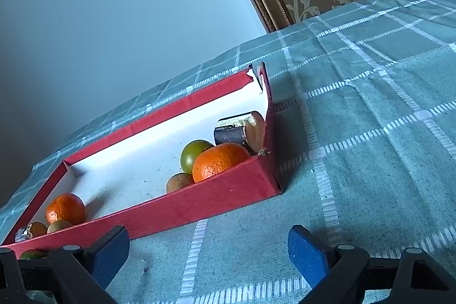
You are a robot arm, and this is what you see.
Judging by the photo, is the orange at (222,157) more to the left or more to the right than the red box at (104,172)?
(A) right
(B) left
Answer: (A)
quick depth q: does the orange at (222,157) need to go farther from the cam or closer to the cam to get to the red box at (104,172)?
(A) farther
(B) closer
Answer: (A)
